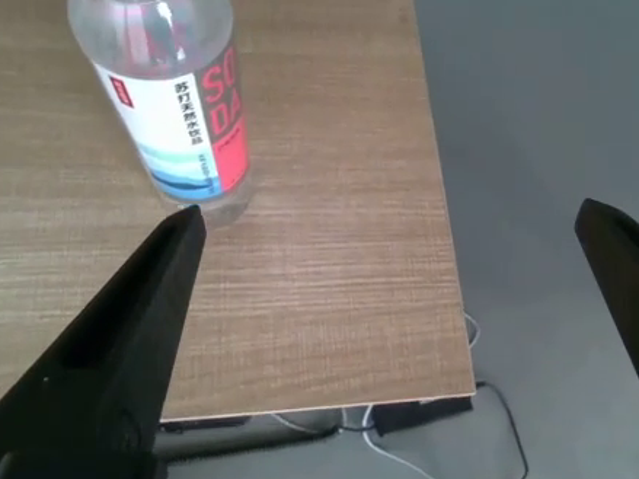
Is point (489, 332) nearer the camera than point (93, 108), or is it the reverse? In the depth comparison of point (489, 332) and point (93, 108), the closer one is point (93, 108).
Less than 200 millimetres from the camera: is that where point (386, 56) is? nope
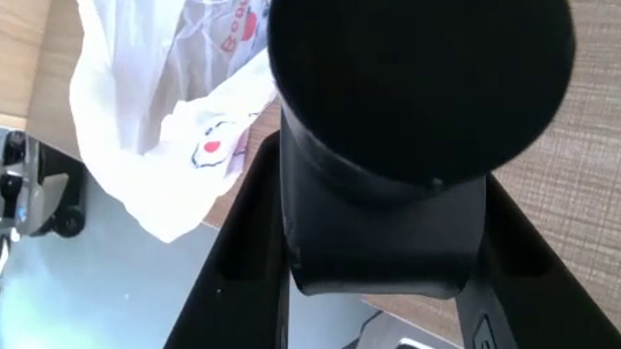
Is point (27, 277) nearer the camera than point (216, 293), or is it the reverse? In the depth comparison of point (27, 277) and point (216, 293), the closer one is point (216, 293).
Less than 210 millimetres from the camera: is that where point (179, 158) is? nope
